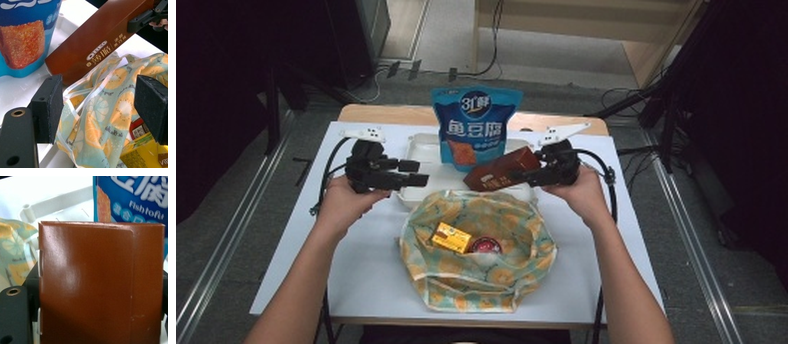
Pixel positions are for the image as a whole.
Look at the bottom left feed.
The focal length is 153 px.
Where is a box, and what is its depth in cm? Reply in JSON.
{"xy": [100, 281], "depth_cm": 7.0}
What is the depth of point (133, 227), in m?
0.067
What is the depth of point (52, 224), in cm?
7.0
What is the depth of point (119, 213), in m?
0.187
